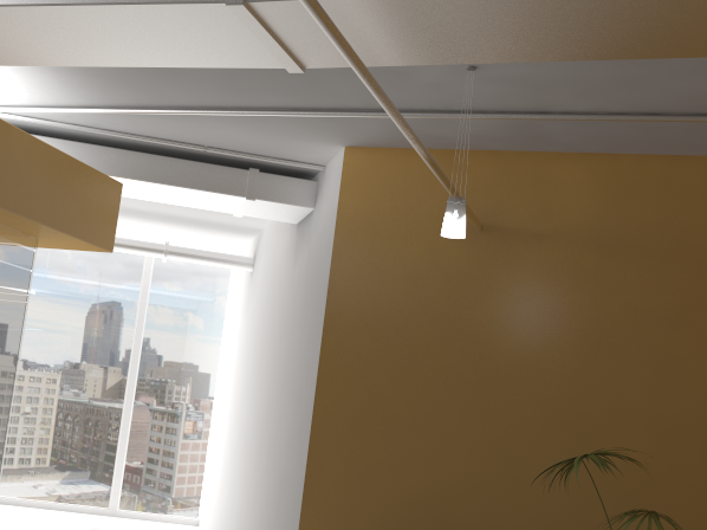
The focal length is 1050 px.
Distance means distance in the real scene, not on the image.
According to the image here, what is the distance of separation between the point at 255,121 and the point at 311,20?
12.4ft

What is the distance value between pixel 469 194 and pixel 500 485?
2.58 m

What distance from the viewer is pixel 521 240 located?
30.7ft

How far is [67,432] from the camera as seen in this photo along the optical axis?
54.9 ft

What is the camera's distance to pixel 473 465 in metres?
9.12

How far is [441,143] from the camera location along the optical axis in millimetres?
9562

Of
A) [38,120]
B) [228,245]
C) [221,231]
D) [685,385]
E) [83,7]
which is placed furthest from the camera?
[228,245]

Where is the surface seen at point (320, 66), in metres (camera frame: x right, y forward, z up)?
(-0.20, 6.44, 1.21)

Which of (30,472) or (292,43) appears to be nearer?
(292,43)

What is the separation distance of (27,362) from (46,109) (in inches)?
317

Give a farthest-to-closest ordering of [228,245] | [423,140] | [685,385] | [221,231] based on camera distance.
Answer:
[228,245] → [221,231] → [423,140] → [685,385]

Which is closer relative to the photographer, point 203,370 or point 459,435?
point 459,435

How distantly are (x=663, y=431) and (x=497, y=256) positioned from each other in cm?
202

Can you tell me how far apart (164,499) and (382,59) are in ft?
40.4

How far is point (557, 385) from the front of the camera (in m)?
9.05

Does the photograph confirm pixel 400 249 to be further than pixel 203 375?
No

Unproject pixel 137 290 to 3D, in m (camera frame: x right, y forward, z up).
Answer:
(-3.60, 17.30, -0.42)

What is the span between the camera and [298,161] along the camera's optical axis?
35.3 feet

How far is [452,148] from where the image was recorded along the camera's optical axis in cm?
967

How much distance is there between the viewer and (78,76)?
871 centimetres

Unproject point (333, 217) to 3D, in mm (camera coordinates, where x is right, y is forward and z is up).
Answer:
(-189, 9996, 454)

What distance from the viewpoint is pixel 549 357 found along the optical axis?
9120 millimetres

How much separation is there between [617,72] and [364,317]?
3.34 metres
